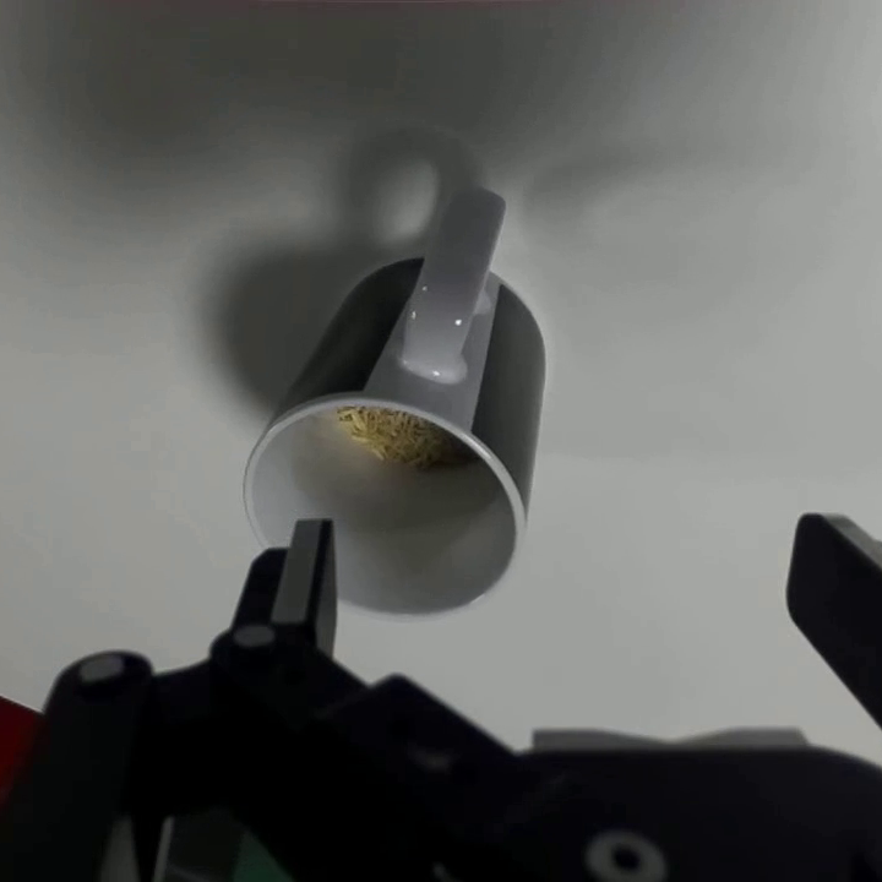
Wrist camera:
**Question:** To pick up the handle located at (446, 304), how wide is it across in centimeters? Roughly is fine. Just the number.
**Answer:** 2

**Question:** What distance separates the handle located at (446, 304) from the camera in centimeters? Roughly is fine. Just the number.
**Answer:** 23

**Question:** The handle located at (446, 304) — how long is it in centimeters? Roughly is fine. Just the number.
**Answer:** 6

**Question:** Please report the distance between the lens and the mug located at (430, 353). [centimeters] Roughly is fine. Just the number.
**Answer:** 24

